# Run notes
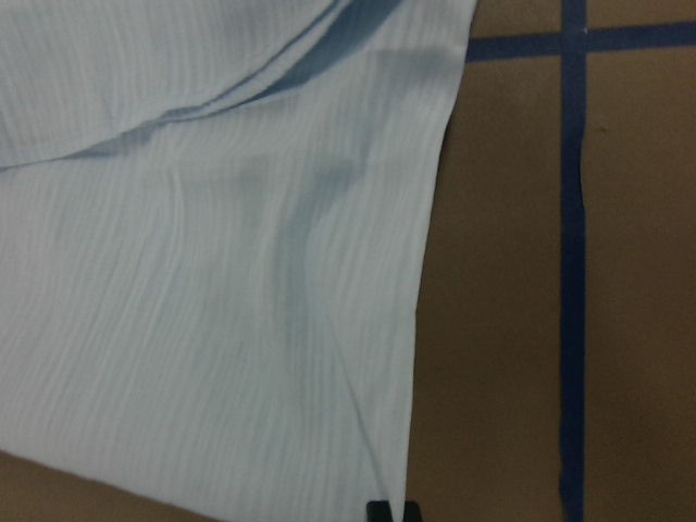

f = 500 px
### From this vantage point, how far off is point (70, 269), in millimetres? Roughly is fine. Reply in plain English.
The depth is 249 mm.

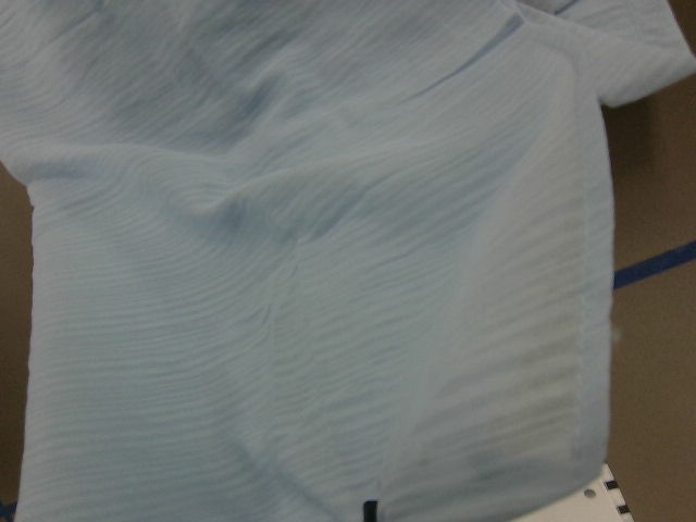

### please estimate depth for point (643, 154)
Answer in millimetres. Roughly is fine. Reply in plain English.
Around 258 mm.

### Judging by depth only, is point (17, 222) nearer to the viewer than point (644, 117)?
no

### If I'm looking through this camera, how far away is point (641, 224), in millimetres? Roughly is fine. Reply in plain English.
265 mm, roughly.

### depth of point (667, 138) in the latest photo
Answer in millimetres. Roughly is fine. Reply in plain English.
Point (667, 138) in the latest photo sits about 254 mm away.

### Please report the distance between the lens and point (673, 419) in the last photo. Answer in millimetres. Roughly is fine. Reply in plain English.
Close to 284 mm.

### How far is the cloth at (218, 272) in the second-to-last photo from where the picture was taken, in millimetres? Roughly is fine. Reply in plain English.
Close to 233 mm.

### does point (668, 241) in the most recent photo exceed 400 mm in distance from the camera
no

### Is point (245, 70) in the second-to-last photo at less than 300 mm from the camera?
yes

